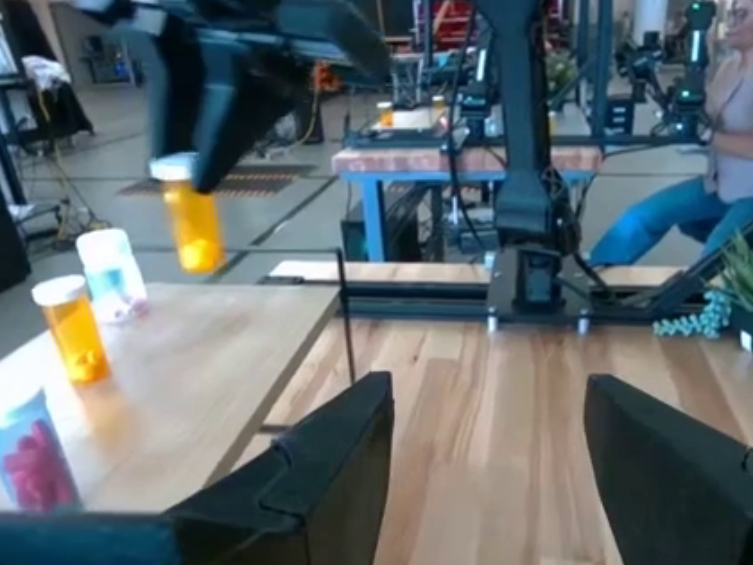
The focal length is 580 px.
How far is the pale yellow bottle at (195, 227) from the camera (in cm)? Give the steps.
True span ~ 6.1 cm
Endpoints: (171, 154), (210, 271)
Span in pixels = sqrt((210 - 171)**2 + (271 - 154)**2) = 123 px
Depth = focal length * true span / span in pixels = 580 * 6.1 / 123 = 28.8 cm
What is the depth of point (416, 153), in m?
1.727
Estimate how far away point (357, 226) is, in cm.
223.8
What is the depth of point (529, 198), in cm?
63.9
